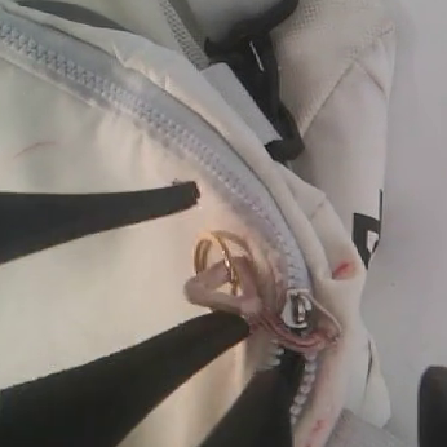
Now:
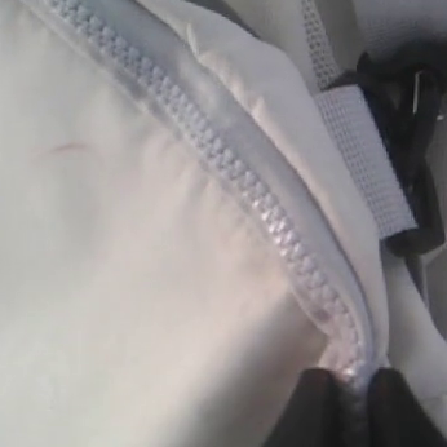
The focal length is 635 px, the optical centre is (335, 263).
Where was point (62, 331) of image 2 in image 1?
[47, 271]
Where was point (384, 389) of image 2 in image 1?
on the gripper
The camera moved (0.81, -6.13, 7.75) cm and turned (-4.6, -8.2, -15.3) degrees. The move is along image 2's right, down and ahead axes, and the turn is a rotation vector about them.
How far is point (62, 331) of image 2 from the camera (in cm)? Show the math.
In image 1: (47, 271)
Lens distortion: small
Without the rotation = (47, 271) rotated by (4.6, 8.2, 15.3) degrees = (162, 160)
Shift in y = 160 - 331 = -171 px
Pixels from centre = 160 - 263 = -103 px
Depth = (focal length * move down - pixels from centre * move ahead) / shift = (635 * (-6.13) - (-103) * 7.75) / (-171) = (-3892.55 - (-798.25)) / (-171) = -3094.3 / (-171) = 18.1 cm
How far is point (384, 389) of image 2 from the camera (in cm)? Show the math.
In image 1: it moves with the camera, so can't triangulate
Depth: about 10.4 cm
